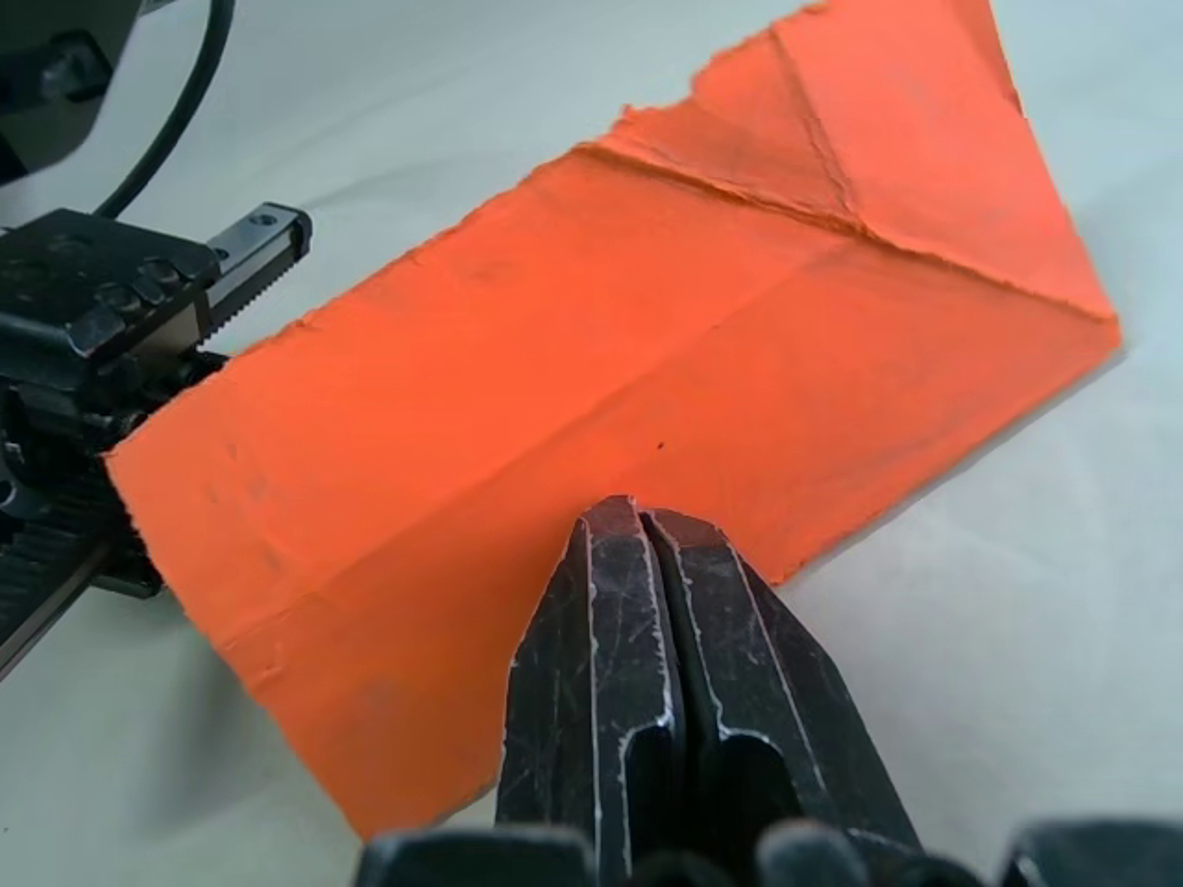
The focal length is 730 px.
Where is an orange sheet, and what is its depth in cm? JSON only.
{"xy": [753, 313], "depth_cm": 11.4}
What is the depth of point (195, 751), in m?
0.137
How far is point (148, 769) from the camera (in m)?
0.137
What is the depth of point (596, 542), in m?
0.080
